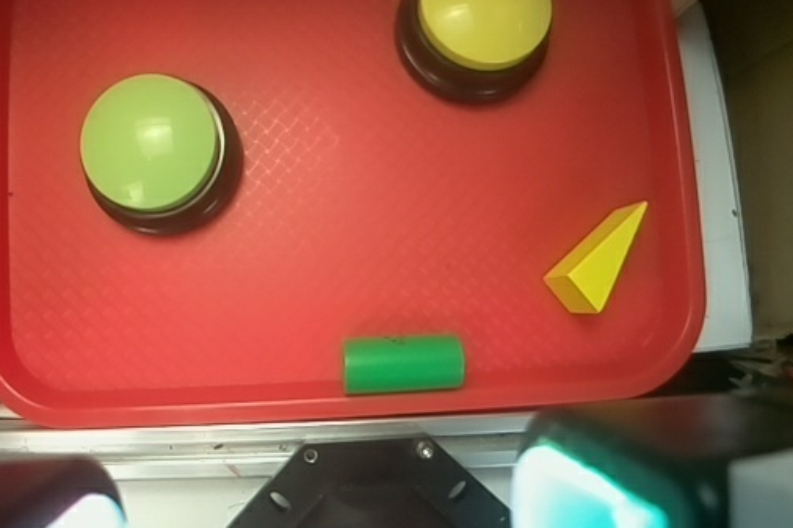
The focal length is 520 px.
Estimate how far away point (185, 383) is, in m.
0.285
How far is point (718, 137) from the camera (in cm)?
30.0
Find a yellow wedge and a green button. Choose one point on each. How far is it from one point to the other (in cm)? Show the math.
Yellow wedge: pixel (599, 260), depth ≈ 26.2 cm
Green button: pixel (152, 144), depth ≈ 25.6 cm
Offset across the image ≈ 23.5 cm
Depth offset = 26.2 − 25.6 = 0.6 cm
Straight-line distance = √(offset across the image² + depth offset²) = √(23.5² + 0.6²) = 23.5 cm
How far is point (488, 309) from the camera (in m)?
0.290
